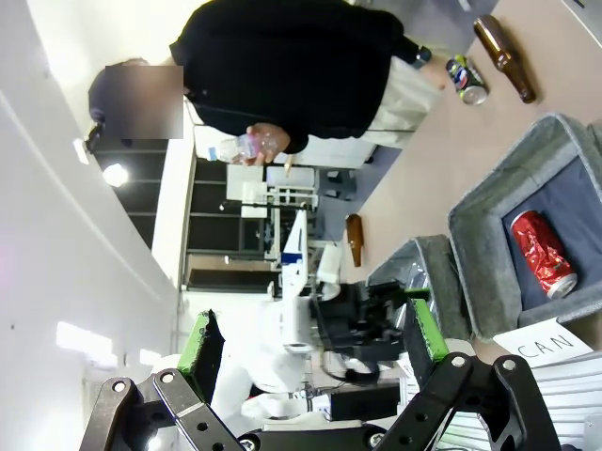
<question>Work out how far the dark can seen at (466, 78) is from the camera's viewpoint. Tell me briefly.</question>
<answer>The range from the camera to the dark can seen at (466, 78) is 0.554 m.</answer>
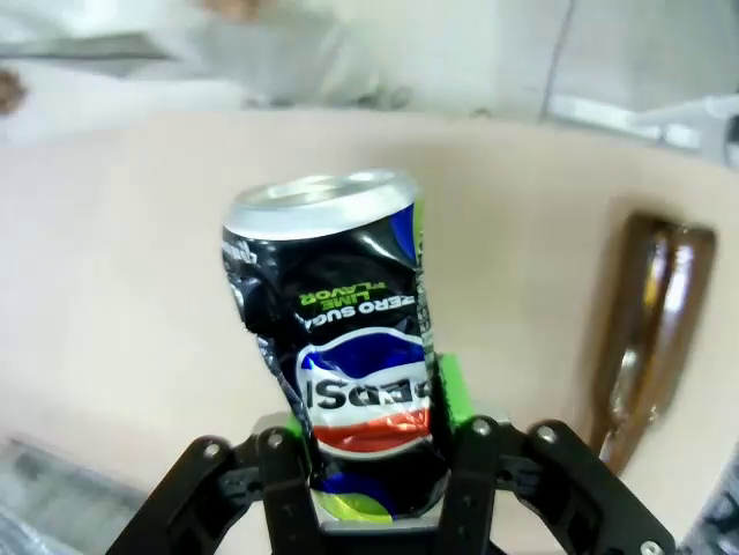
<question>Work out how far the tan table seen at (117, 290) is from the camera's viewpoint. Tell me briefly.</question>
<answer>The range from the camera to the tan table seen at (117, 290) is 0.266 m.</answer>
